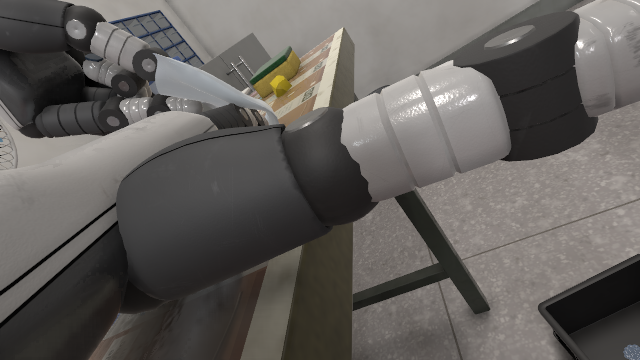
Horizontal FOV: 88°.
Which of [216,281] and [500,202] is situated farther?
[500,202]

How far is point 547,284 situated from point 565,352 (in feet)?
0.528

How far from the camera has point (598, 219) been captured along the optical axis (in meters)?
0.838

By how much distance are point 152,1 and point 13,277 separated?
216.3cm

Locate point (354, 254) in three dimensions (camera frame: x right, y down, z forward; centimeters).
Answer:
(13.4, 28.9, 129.6)

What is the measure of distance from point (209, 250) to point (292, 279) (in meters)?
0.041

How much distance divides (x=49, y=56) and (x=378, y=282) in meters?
1.035

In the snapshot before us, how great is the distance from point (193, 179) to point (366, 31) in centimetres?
203.1

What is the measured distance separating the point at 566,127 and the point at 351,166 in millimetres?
44

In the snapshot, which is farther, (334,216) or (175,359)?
(175,359)

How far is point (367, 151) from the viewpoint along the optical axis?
0.076 meters

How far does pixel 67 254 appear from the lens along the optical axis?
7.2 cm

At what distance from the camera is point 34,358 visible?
0.207 feet

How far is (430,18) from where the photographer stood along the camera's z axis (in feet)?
6.039

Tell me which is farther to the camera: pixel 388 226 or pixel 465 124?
pixel 388 226

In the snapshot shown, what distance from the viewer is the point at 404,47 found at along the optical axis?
6.342 feet

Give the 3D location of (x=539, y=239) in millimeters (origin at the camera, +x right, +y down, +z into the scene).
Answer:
(585, 158, 891)

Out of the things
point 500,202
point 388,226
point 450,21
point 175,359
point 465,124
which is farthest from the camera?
point 450,21

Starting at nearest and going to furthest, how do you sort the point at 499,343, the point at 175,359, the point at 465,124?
the point at 465,124 < the point at 175,359 < the point at 499,343

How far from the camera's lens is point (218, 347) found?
4.40 inches

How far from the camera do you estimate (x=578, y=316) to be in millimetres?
672

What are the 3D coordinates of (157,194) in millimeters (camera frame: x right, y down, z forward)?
(-40, 4, 83)

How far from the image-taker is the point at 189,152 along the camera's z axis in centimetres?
8.6
